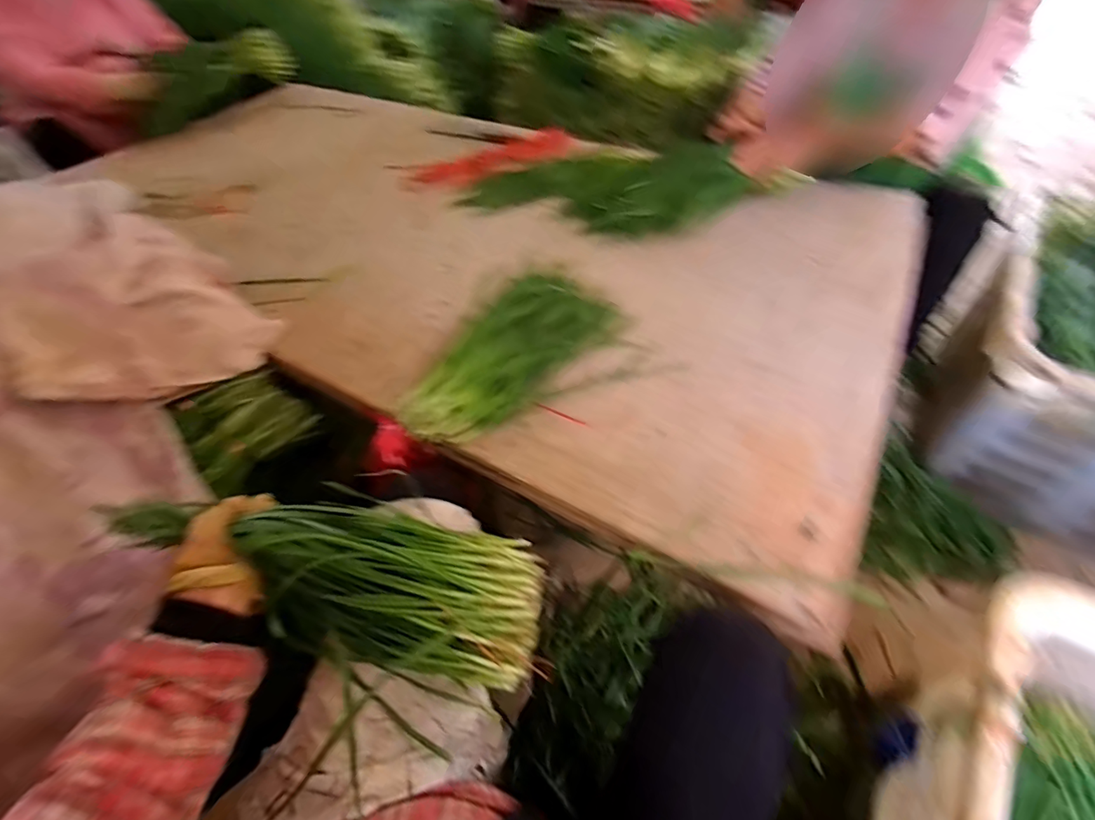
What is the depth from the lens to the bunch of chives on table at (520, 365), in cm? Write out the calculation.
Edge pixels: (408, 431), (588, 290)
Real span across the line of sight ≈ 31.9 cm
Span in the image = √((588 − 408)² + (431 − 290)²) = 229 px
Focal length ≈ 480 px
Distance = focal length × real span / span in the image = 480 × 31.9 / 229 = 66.9 cm
